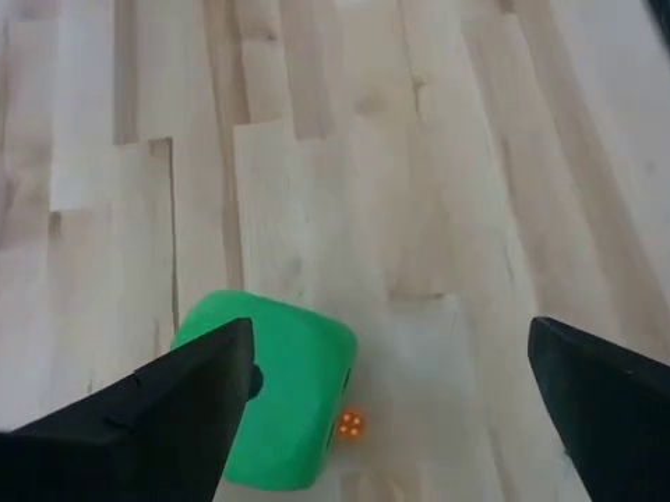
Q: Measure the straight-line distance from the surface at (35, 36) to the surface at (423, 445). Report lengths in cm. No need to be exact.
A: 41 cm
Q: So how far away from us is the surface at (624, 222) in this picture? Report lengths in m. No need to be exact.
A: 0.28 m
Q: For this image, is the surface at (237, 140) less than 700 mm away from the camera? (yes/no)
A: yes
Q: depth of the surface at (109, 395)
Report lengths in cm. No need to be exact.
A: 7 cm
